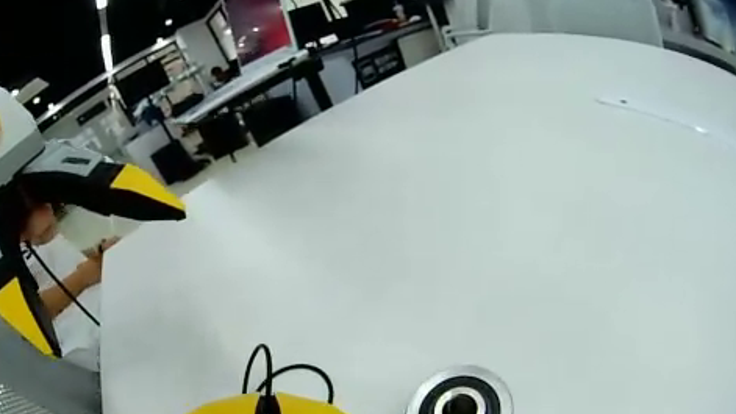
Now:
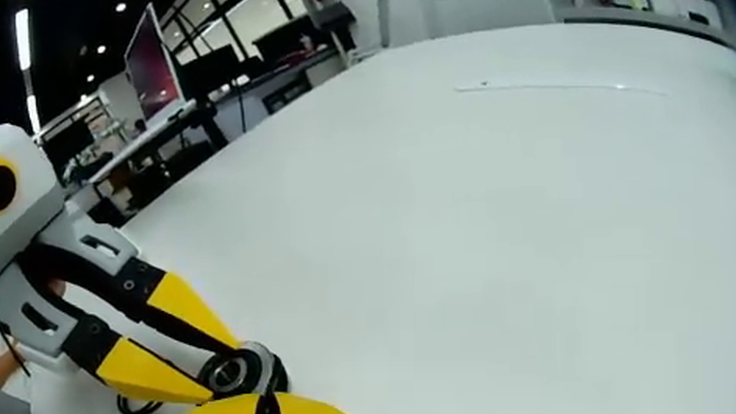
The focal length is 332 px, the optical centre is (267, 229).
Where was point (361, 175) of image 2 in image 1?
[526, 173]
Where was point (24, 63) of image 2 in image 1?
[100, 2]
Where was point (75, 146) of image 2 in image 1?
[149, 86]
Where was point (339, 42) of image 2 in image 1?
[434, 17]
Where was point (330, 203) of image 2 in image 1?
[500, 199]
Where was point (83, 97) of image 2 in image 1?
[159, 40]
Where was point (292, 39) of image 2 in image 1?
[385, 6]
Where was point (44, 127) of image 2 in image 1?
[117, 66]
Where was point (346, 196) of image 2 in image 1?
[515, 194]
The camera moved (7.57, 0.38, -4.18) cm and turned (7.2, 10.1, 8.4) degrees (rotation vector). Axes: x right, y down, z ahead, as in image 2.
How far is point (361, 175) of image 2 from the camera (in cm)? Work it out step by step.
In image 1: (526, 173)
Lens distortion: too large to triangulate
Depth by eye ≈ 27.9 cm
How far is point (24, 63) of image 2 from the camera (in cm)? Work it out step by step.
In image 1: (100, 2)
Lens distortion: too large to triangulate
Depth by eye ≈ 230.9 cm
